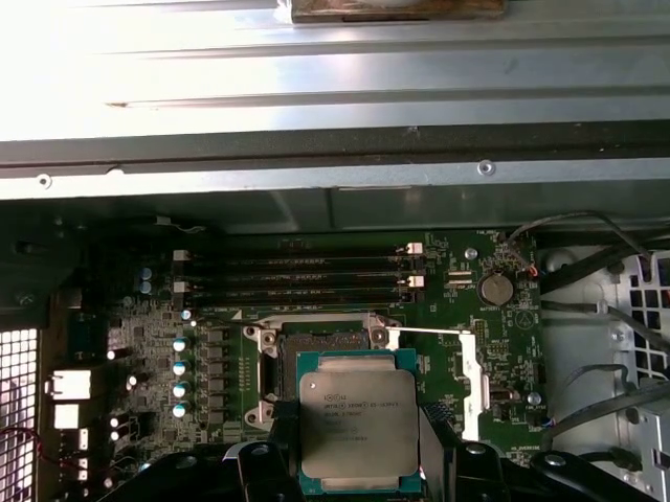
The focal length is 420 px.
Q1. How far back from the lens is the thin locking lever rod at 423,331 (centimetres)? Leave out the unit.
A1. 26.8

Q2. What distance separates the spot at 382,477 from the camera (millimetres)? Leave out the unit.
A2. 145

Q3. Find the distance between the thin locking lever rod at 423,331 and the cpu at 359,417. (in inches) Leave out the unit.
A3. 5.2

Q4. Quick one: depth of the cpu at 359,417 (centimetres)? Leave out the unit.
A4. 14.5

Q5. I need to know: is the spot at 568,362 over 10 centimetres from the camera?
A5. Yes

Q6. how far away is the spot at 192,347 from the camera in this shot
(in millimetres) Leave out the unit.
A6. 271

